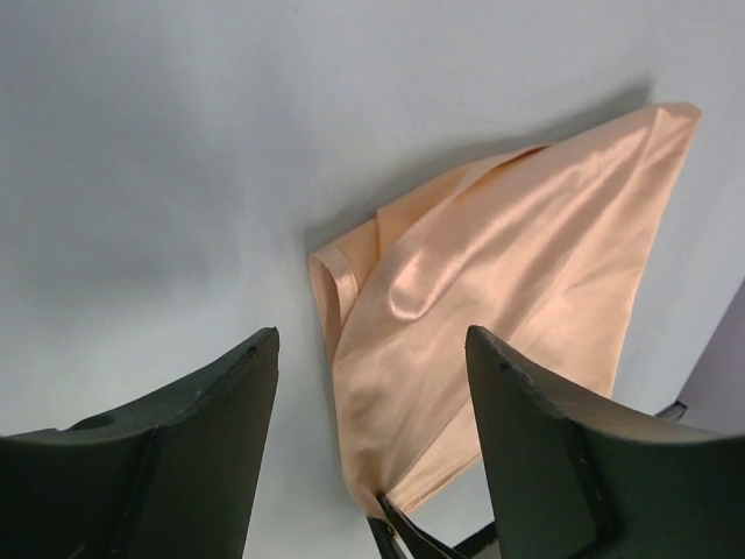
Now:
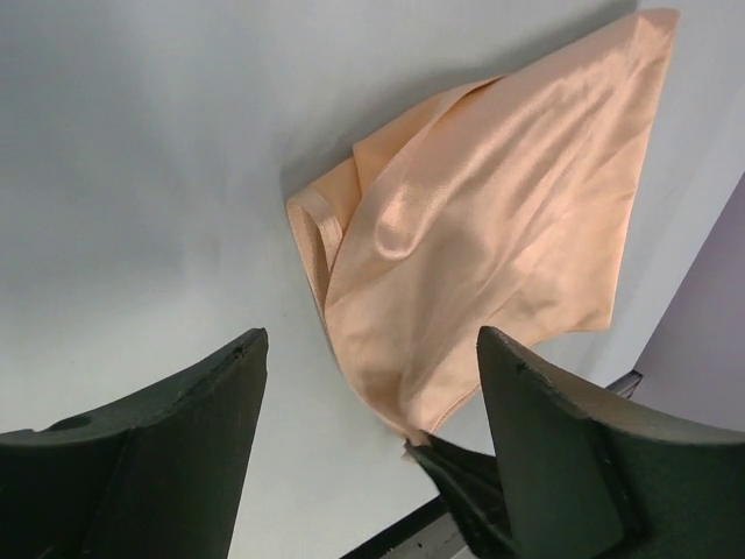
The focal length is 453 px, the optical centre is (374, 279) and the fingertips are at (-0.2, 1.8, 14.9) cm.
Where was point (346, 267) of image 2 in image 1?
[358, 323]
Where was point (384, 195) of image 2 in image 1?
[401, 258]
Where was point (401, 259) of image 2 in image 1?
[411, 320]
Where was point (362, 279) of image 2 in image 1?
[372, 336]
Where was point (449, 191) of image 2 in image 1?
[464, 260]
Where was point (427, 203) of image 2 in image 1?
[442, 269]
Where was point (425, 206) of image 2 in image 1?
[439, 272]
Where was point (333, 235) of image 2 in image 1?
[349, 291]
